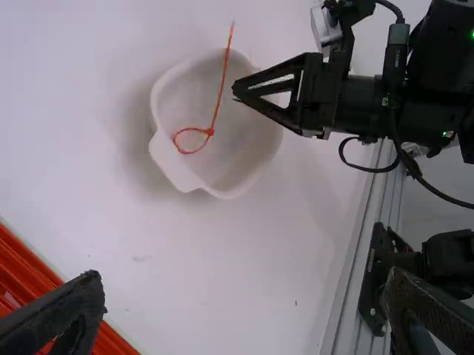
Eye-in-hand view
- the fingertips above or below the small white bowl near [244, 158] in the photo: below
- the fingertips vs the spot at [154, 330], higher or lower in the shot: higher
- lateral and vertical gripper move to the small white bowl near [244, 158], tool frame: right by 0.1 cm and down by 6.7 cm
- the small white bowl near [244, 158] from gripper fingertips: 28.7 cm
